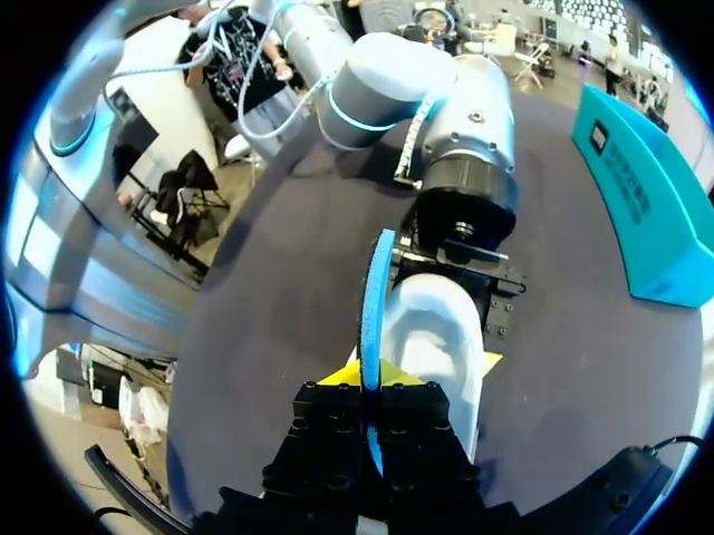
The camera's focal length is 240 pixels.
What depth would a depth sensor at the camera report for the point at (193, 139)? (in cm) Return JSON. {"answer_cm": 179.6}
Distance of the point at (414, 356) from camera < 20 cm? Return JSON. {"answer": true}
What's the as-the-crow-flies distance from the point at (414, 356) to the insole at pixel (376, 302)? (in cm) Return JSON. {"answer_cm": 5.9}
